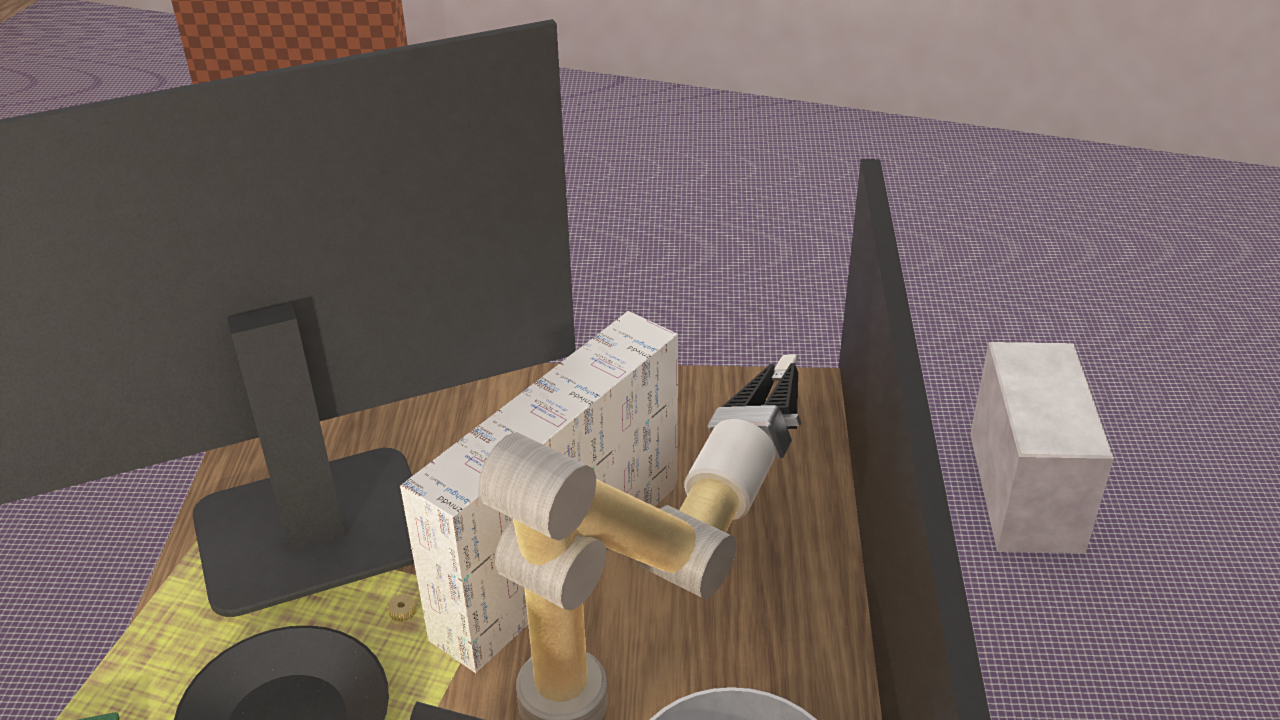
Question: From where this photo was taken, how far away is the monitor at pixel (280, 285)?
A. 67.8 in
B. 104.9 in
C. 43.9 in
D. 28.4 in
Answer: C.

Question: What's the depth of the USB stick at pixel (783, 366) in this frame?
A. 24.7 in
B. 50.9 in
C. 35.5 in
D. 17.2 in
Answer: B.

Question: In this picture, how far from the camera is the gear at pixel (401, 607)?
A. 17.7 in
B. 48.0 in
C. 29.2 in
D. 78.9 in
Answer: B.

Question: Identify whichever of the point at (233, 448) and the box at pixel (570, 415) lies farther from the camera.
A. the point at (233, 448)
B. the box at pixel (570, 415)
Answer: A.

